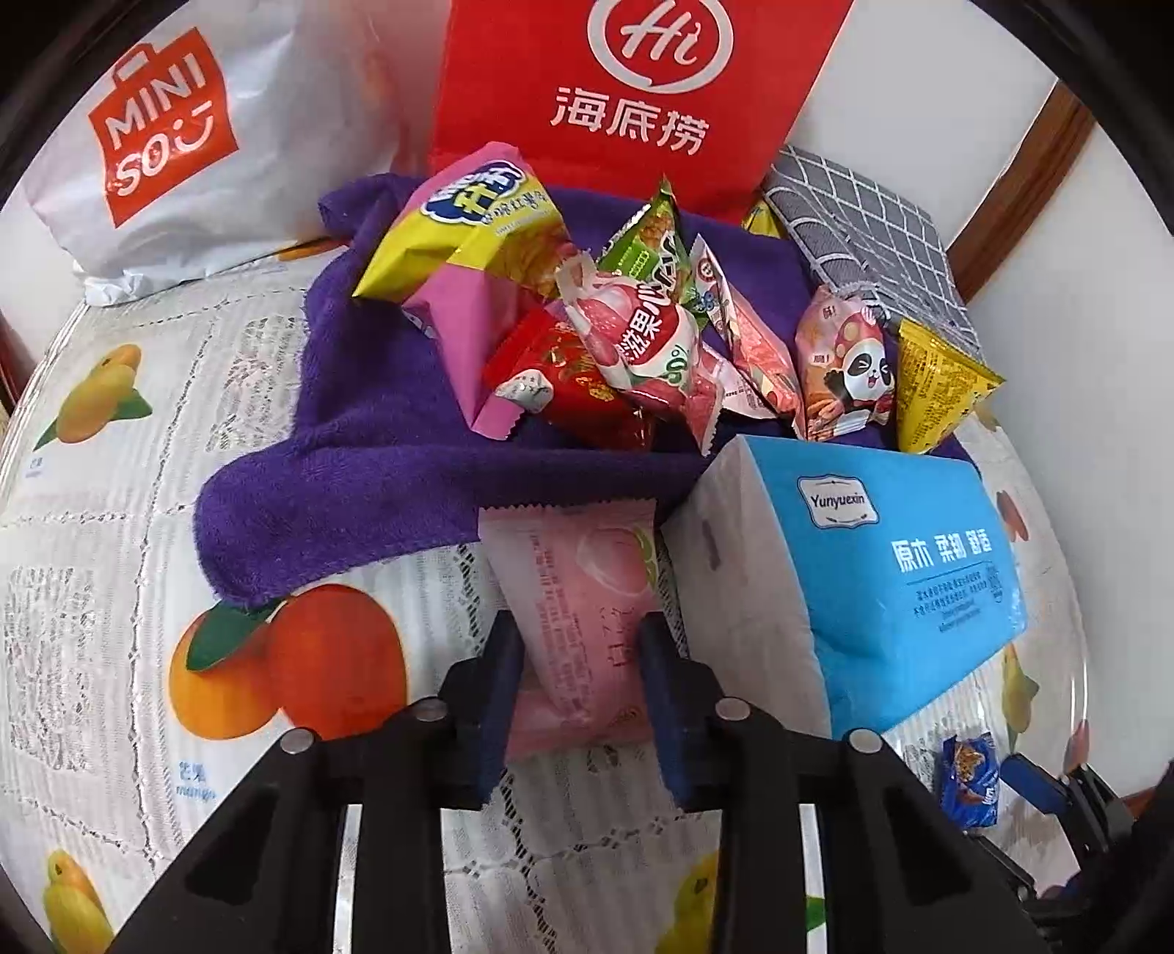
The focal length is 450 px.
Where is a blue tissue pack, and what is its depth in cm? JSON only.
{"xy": [845, 581], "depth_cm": 9.5}
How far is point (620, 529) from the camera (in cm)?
13.2
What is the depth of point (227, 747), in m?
0.087
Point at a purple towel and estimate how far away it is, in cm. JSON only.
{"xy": [381, 472], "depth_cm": 10.5}
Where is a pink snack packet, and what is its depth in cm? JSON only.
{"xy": [577, 571], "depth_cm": 12.3}
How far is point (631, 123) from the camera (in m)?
0.194
